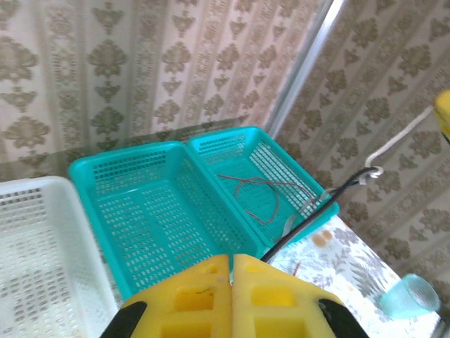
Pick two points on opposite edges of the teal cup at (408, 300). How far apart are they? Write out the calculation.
True size: about 8.2 cm
Edge pixels: (404, 276), (412, 316)
Size in pixels = sqrt((412 - 404)^2 + (316 - 276)^2) = 41 px
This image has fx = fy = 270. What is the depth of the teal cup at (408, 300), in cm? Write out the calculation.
Distance = focal length * true size / size in pixels = 270 * 8.2 / 41 = 54.0 cm
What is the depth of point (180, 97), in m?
0.65
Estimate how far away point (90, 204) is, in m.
0.48
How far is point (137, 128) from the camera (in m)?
0.64
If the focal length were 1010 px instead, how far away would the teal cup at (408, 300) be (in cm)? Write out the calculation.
Distance = focal length * true size / size in pixels = 1010 * 8.2 / 41 = 202.0 cm
